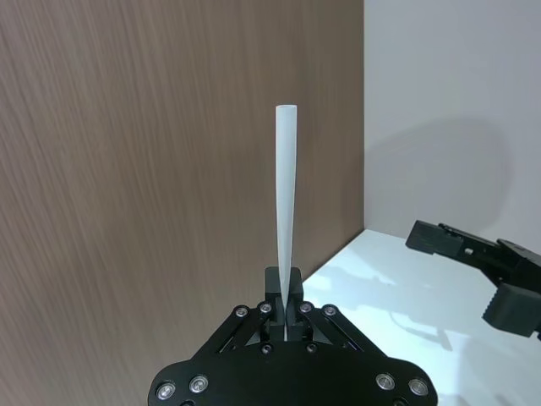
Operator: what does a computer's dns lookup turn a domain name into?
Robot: an ip address
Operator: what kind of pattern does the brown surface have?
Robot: streaky wood grain
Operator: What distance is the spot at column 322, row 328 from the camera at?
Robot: Roughly 13.6 centimetres
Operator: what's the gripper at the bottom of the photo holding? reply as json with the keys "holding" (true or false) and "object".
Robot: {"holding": true, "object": "thin white tube, like a straw"}
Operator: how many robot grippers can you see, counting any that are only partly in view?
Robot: there are two grippers in view.
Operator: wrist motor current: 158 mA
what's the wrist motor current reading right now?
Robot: 158 mA
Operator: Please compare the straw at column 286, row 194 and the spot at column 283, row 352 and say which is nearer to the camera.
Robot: The spot at column 283, row 352
